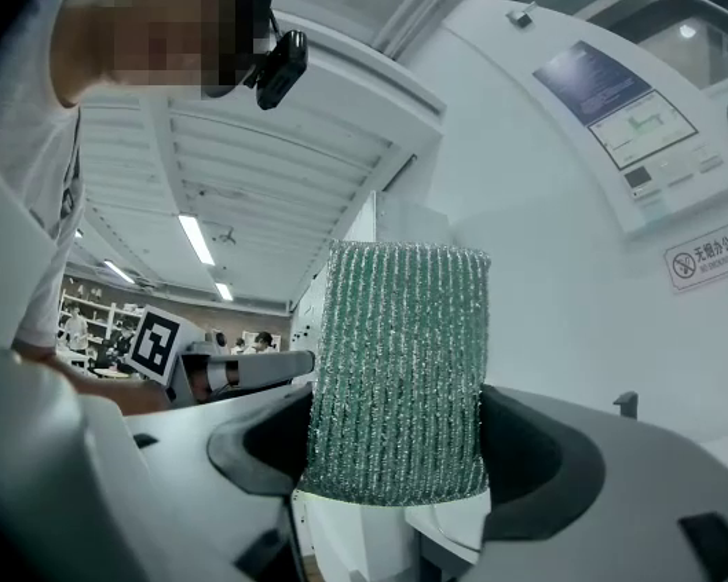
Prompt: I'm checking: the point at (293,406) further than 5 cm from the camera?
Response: yes

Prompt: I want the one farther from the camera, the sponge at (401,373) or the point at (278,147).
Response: The point at (278,147), it's more distant.

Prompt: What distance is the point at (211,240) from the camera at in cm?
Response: Somewhere near 264.5 cm.

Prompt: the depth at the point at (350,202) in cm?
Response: I'd say 206.8 cm.

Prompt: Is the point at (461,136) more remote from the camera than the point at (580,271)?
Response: yes

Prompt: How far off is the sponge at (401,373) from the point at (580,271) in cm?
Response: The distance is about 66.4 cm.

